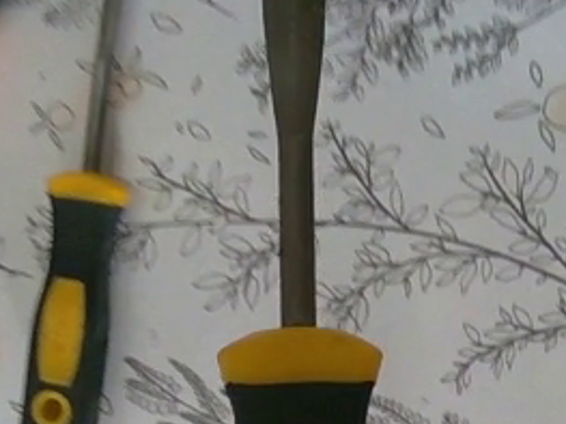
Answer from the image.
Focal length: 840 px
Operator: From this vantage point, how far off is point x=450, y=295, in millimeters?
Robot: 182 millimeters
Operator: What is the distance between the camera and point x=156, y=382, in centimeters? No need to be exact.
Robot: 19 centimeters
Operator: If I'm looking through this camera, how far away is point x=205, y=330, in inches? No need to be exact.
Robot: 7 inches
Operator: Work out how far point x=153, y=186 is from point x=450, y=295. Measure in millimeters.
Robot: 69 millimeters
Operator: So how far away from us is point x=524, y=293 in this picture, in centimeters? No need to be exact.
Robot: 18 centimeters
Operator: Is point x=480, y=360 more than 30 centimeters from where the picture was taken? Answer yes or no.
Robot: no
